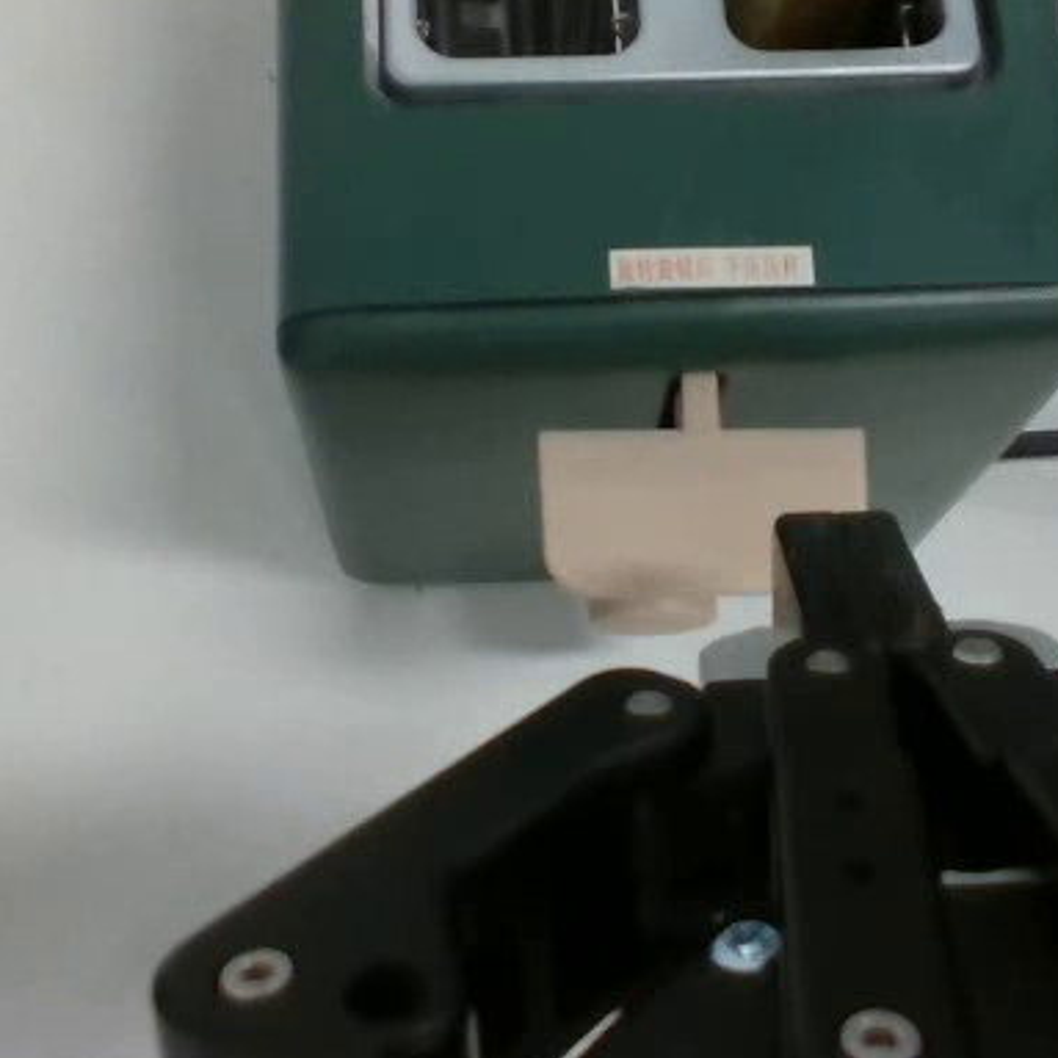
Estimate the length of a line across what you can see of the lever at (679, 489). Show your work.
Physical size ≈ 5.0 cm
Edges: (538, 501), (866, 474)
Size in the image = √((866 − 538)² + (501 − 474)²) = 329 px
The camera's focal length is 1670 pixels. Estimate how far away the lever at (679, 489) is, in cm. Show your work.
Distance from the camera = focal length × physical size ÷ size in the image = 1670 × 5.0 ÷ 329 = 25.4 cm
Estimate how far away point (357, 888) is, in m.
0.118
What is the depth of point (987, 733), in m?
0.137
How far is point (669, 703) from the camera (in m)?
0.144
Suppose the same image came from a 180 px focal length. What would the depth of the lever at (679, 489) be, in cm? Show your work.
Distance from the camera = focal length × physical size ÷ size in the image = 180 × 5.0 ÷ 329 = 2.7 cm
